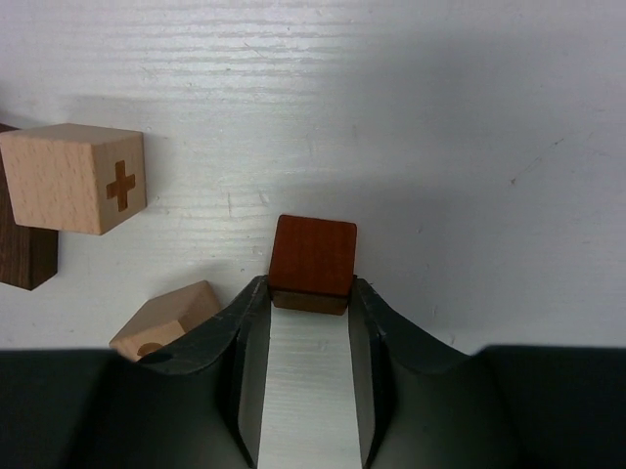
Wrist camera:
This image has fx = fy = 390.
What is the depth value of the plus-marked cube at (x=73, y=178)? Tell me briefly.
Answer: 4.5 in, roughly.
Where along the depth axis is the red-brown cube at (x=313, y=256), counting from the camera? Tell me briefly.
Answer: 5.4 in from the camera.
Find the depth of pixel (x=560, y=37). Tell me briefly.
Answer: Its depth is about 4.6 in.
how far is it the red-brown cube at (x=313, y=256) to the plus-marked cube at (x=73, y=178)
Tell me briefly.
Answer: It comes to 3.1 in.
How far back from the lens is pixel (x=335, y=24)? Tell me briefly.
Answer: Close to 4.8 in.
